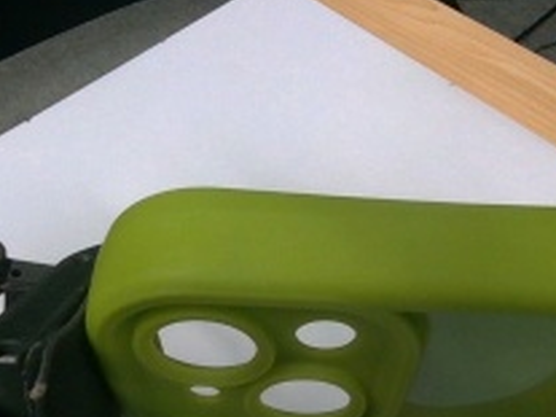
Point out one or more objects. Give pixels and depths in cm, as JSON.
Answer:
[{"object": "green phone case", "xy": [385, 364], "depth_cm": 7.4}]

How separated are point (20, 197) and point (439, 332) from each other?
38.4 cm

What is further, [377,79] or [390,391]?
[377,79]

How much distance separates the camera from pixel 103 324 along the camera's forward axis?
69 millimetres

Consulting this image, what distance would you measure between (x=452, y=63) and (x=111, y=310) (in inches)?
18.34

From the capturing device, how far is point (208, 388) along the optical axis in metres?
0.081

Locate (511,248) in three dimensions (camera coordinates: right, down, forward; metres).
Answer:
(0.027, 0.005, 0.066)

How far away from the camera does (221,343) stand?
0.329 metres

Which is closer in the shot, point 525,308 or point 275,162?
point 525,308

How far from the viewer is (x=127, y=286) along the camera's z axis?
66 millimetres

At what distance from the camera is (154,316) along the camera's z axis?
0.229 feet

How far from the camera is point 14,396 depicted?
0.064 m

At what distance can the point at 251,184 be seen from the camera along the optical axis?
39.6 centimetres

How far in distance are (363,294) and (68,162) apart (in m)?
0.388

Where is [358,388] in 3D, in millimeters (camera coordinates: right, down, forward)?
(11, 24, 78)

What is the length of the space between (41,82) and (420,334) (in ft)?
4.698

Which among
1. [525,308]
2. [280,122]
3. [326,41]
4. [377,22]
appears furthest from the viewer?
[377,22]

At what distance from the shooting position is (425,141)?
0.408 m
